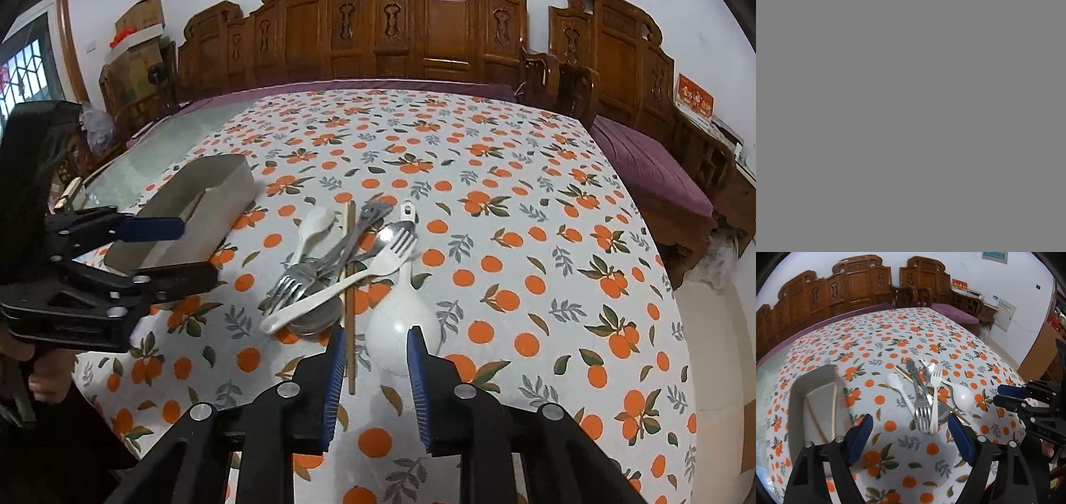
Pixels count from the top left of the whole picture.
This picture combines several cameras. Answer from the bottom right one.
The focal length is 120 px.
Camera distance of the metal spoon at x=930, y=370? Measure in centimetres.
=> Around 26.7 cm
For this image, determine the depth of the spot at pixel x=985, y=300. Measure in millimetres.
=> Around 1175 mm
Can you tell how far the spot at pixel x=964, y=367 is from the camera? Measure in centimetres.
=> Around 30.4 cm
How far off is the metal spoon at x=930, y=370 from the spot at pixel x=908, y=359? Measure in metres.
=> Around 0.073 m
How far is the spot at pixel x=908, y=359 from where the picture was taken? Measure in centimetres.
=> Around 30.5 cm
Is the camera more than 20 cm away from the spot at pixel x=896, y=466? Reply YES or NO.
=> NO
